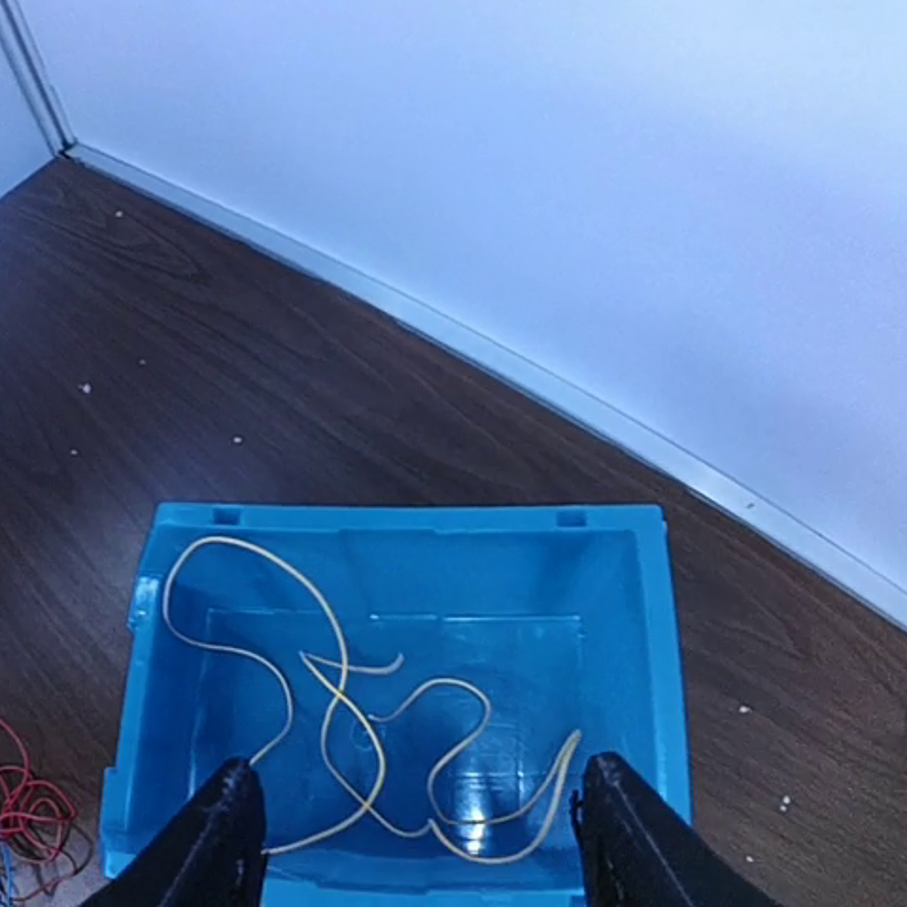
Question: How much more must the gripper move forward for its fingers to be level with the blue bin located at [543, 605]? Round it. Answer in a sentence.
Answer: The forward distance from the fingertips along the gripper's pointing direction to the blue bin located at [543, 605] is 0.19 metres.

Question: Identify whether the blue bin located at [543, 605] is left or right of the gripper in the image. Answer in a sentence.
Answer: Horizontally, the blue bin located at [543, 605] is offset from the gripper to the right.

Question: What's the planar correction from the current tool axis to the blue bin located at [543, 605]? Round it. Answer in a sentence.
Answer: To center the blue bin located at [543, 605] on the tool axis, the gripper moves 0.06 metres right and 0.11 metres down.

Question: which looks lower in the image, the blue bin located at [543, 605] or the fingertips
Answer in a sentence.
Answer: In the image, the fingertips appear lower than the blue bin located at [543, 605].

